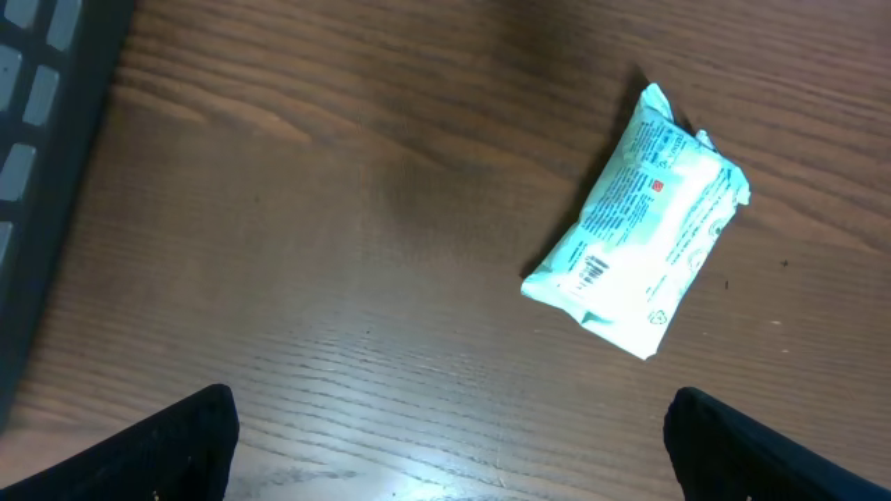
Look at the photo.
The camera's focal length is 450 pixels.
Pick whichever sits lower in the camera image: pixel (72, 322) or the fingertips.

The fingertips.

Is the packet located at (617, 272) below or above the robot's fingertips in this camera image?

Above.

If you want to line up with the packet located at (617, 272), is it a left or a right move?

Right.

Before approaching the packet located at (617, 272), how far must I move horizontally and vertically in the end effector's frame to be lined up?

Right: 9.0 cm, down: 4.2 cm.

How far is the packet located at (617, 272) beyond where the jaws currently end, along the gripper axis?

13.9 cm.

